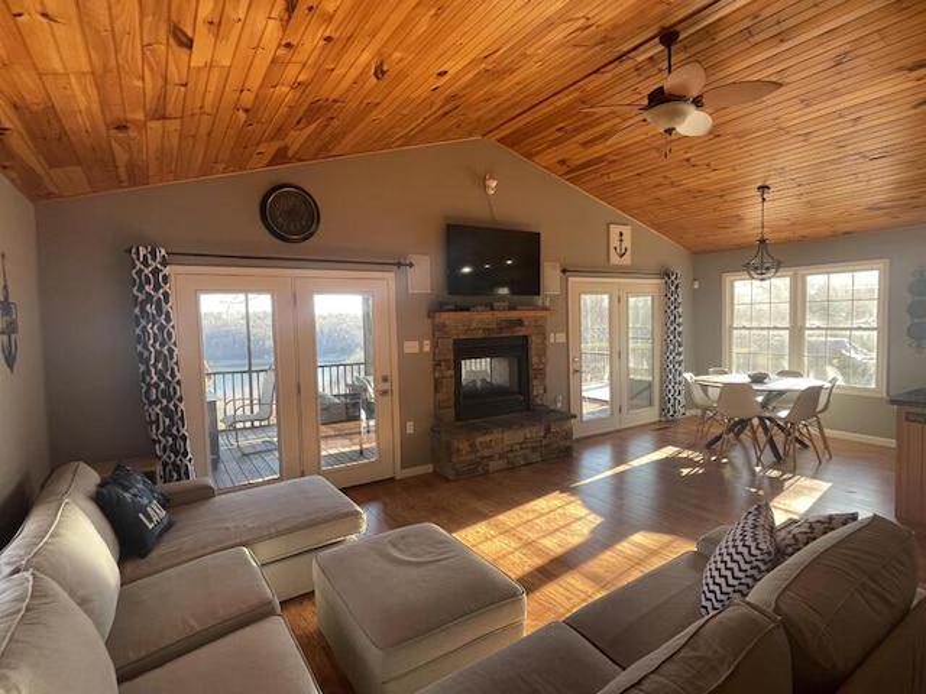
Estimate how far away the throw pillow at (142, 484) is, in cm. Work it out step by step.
Edges: (103, 478), (169, 505)
Physical size: about 39.1 cm
Apparent size = sqrt((169 - 103)^2 + (505 - 478)^2) = 71 px
Focal length: about 500 px
Depth = focal length * physical size / apparent size = 500 * 39.1 / 71 = 275.4 cm
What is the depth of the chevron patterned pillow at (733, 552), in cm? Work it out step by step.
Edges: (775, 522), (700, 602)
Physical size: about 36.1 cm
Apparent size = sqrt((775 - 700)^2 + (602 - 522)^2) = 110 px
Depth = focal length * physical size / apparent size = 500 * 36.1 / 110 = 164.1 cm
